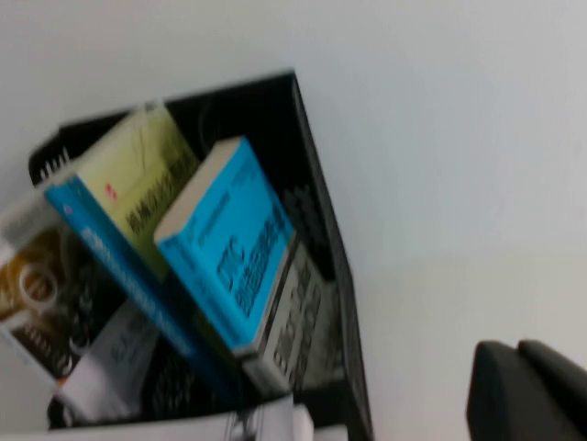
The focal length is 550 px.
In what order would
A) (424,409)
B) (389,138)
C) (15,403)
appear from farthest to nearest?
(15,403) → (389,138) → (424,409)

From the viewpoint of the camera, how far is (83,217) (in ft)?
1.221

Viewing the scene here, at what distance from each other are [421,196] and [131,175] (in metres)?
0.302

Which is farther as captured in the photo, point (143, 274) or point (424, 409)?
point (424, 409)

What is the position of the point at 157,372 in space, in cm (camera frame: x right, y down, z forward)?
(-12.3, 12.8, 51.2)

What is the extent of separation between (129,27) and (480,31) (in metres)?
0.309

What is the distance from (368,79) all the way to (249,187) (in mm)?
153

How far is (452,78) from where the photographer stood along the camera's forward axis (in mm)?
515

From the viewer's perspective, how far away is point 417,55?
0.506 meters

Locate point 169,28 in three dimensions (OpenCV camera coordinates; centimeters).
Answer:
(-10.9, -18.1, 49.9)

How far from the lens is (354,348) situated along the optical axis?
0.492m

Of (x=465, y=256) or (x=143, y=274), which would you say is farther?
(x=465, y=256)

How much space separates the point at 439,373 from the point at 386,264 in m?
0.160

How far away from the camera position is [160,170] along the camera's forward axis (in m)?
0.472

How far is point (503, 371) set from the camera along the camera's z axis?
0.326ft

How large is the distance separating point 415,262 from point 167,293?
0.318 m

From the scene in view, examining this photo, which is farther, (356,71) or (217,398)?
(356,71)

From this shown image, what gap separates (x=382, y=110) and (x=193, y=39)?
0.186 metres

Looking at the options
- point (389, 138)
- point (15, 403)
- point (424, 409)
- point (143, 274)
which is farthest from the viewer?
point (15, 403)

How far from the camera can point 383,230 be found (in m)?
0.613

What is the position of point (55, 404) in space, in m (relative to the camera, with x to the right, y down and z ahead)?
(-0.194, 0.141, 0.460)

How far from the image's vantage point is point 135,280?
0.396 m

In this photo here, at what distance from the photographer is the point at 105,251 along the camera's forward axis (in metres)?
0.383
